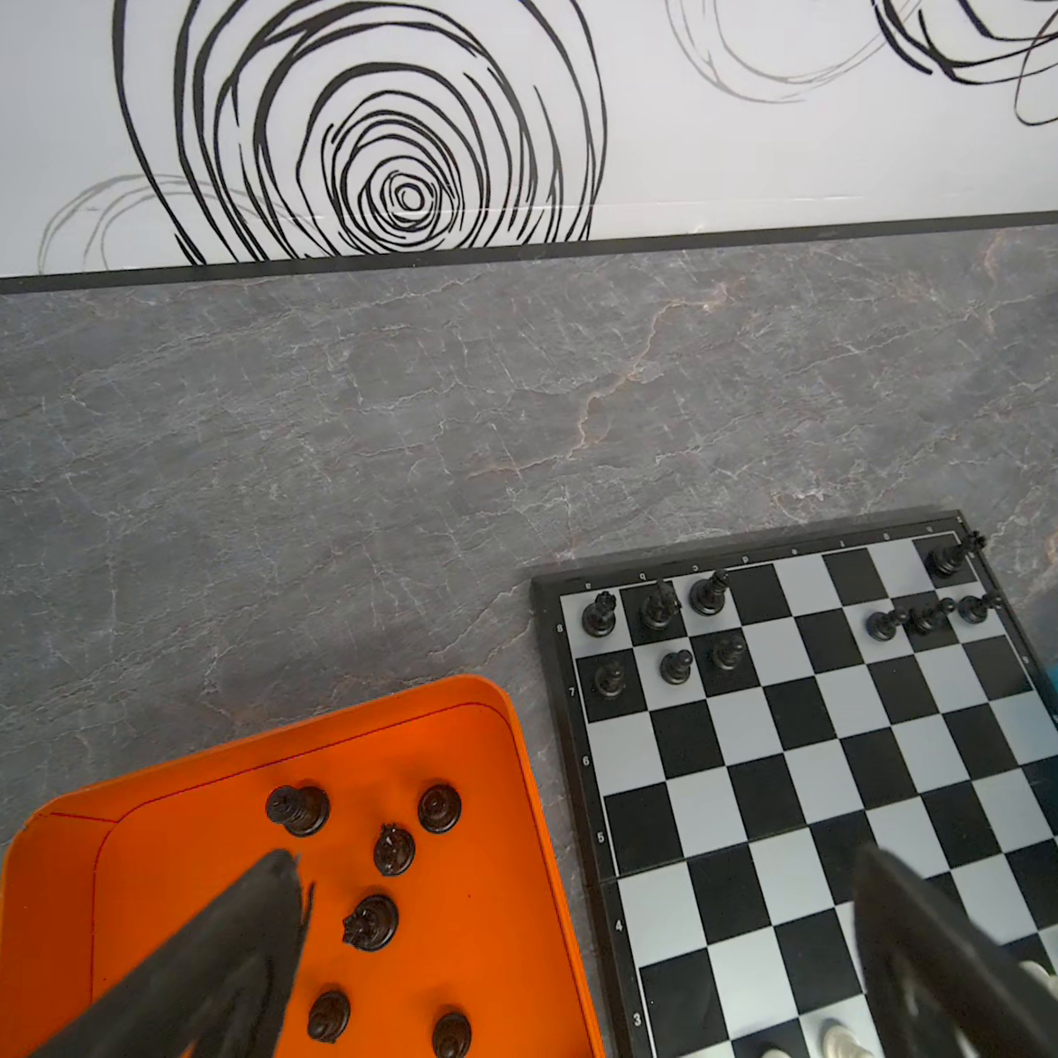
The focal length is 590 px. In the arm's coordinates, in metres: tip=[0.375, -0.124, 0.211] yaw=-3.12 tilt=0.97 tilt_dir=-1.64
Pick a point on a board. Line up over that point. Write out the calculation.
Board: pixel (794, 778)
Spot straight below the gripper: (519, 886)
Offset right in the image ≈ 0.134 m
Offset up in the image ≈ 0.042 m
Image right, in the arm's axes = (cos(yaw), sin(yaw)) = (cos(-3.12), sin(-3.12)) = (-1.000, -0.022)
Image up, in the arm's axes = (-sin(yaw), cos(yaw)) = (0.022, -1.000)
Move = offset right * image right + offset up * image up = 0.134 * (-1.000, -0.022) + 0.042 * (0.022, -1.000) = (-0.133, -0.045) m
Target = tip + move = (0.375, -0.124) + (-0.133, -0.045) = (0.242, -0.169) m
Distance to move = sqrt((-0.133)^2 + (-0.045)^2) = 0.140 m
Lined up to begin with (within 0.02 m)? 0.140 >= 0.02, so no
